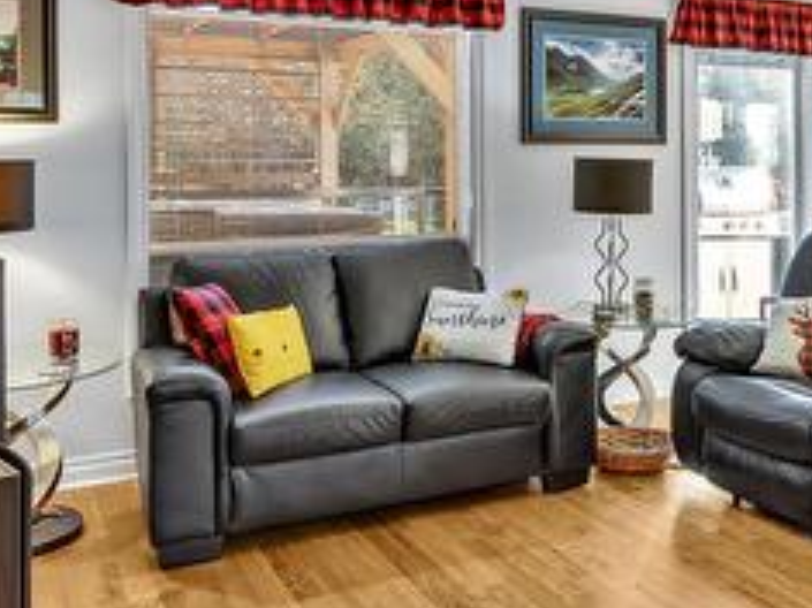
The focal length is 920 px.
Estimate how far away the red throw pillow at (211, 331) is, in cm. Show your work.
Edges: (223, 288), (231, 386)
Actual size ≈ 34.9 cm
Size in pixels = sqrt((231 - 223)^2 + (386 - 288)^2) = 98 px
Depth = focal length * actual size / size in pixels = 920 * 34.9 / 98 = 327.6 cm
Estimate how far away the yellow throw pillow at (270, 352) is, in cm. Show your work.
Edges: (244, 312), (266, 395)
Actual size ≈ 30.5 cm
Size in pixels = sqrt((266 - 244)^2 + (395 - 312)^2) = 86 px
Depth = focal length * actual size / size in pixels = 920 * 30.5 / 86 = 326.3 cm
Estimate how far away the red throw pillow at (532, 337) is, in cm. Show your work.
Edges: (549, 312), (514, 362)
Actual size ≈ 24.6 cm
Size in pixels = sqrt((549 - 514)^2 + (362 - 312)^2) = 61 px
Depth = focal length * actual size / size in pixels = 920 * 24.6 / 61 = 371.0 cm
